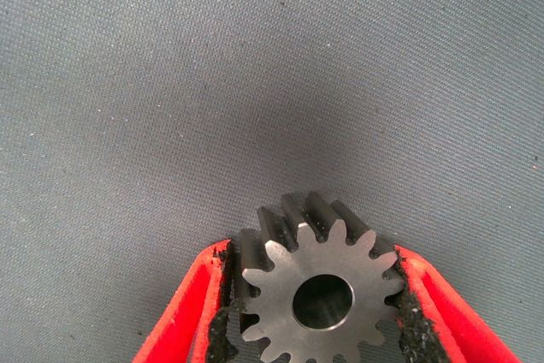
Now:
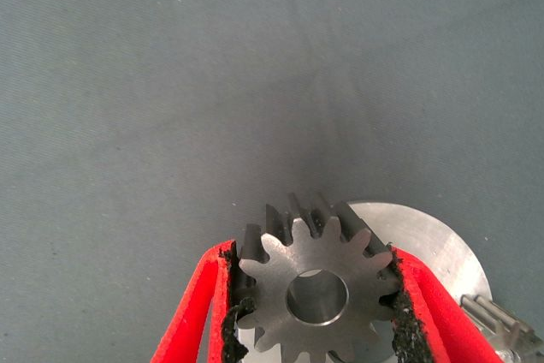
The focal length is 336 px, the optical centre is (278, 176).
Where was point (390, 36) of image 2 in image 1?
out of view
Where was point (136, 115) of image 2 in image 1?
out of view
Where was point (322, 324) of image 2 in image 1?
moved
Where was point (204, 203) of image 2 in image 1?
out of view
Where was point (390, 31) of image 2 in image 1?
out of view
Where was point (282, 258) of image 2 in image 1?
moved
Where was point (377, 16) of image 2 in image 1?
out of view
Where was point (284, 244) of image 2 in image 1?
moved
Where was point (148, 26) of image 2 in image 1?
out of view
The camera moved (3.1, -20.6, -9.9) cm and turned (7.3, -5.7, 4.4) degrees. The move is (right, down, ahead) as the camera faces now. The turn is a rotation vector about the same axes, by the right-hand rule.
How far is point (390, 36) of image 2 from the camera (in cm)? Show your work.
In image 1: out of view, so can't triangulate
Depth by eye ~ 17.8 cm
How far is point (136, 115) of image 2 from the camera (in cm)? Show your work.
In image 1: out of view, so can't triangulate
Depth by eye ~ 17.3 cm
